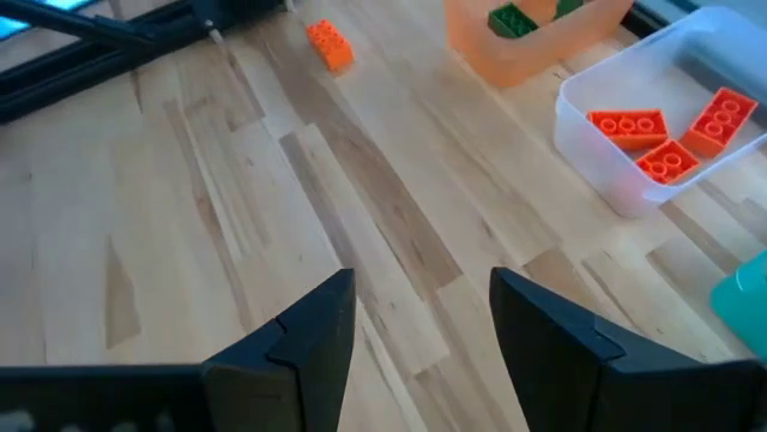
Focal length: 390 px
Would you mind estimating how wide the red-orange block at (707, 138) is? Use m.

0.034

